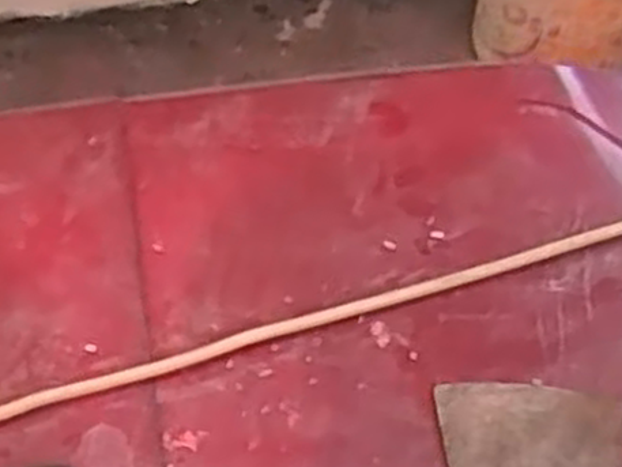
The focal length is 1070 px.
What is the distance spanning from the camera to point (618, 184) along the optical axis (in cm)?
61.6

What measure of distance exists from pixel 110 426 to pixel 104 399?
1.4 cm

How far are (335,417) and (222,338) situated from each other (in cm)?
7.2

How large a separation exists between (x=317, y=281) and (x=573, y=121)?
0.191 meters

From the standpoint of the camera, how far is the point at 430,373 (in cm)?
53.8

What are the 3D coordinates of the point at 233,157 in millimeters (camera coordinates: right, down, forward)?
(-44, -43, 614)

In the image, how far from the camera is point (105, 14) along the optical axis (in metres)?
1.901

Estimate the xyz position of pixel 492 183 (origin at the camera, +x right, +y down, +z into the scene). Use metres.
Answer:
(0.101, -0.028, 0.603)

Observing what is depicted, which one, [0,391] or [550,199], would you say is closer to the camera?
[0,391]

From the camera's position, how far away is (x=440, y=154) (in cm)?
62.3

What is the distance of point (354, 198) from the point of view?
601mm

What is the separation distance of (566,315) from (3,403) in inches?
11.50

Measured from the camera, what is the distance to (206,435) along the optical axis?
517 millimetres

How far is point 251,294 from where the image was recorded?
55.9 cm

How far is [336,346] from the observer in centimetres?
54.6

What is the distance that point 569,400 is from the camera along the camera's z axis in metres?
0.530

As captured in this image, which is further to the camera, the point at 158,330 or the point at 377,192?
the point at 377,192

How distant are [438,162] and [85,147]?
0.667ft

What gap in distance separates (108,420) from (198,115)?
0.196 meters

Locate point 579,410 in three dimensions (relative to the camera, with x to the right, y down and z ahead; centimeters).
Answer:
(13.2, 8.7, 52.6)

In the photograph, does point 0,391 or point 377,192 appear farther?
point 377,192
